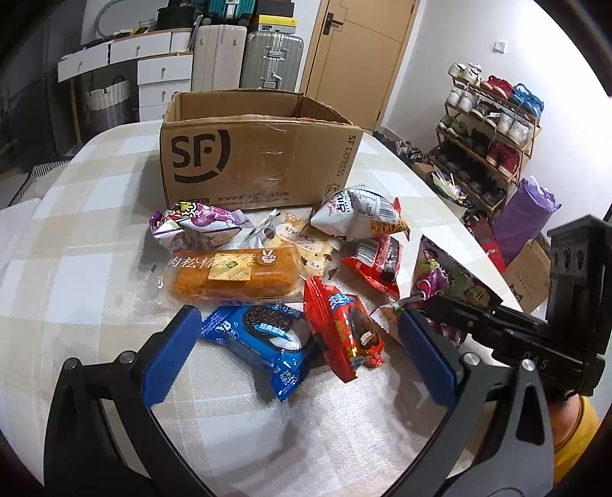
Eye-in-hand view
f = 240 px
> Guess how far the blue Oreo packet located at <260, 340> is from the lens. (in inches)
~5.3 inches.
> How far apart, point to point, are the red chocolate-pie packet located at <344, 325> and the purple-white packet located at <199, 224>? (in inches)
~4.8 inches.
> From where the camera stands, is the spot at <158, 208> or the spot at <458, 116> closer?
The spot at <158, 208>.
> the orange pork-floss bread located at <230, 275> further from lens than the white-and-red noodle snack bag located at <360, 214>
No.
> Compute the depth of the open SF cardboard box located at <253, 157> in camera coordinates. (in inches)
~7.9 inches.
